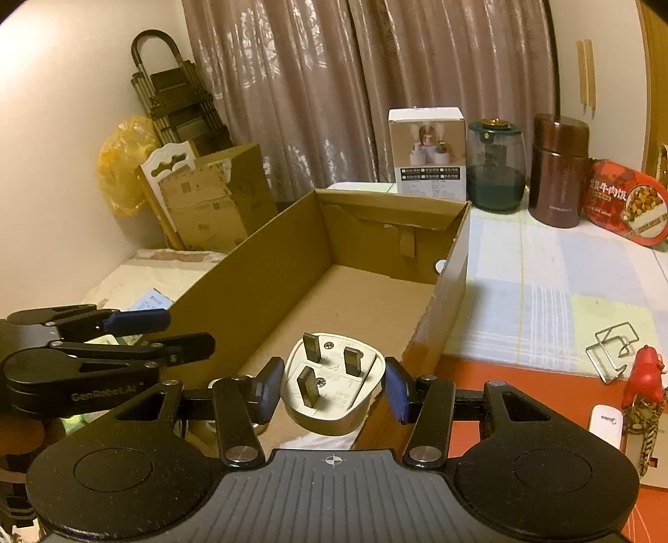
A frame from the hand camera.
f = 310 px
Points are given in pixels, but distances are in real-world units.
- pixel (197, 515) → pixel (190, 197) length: 1295 millimeters
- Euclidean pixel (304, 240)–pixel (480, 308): 248 millimeters
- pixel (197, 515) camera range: 38 millimeters
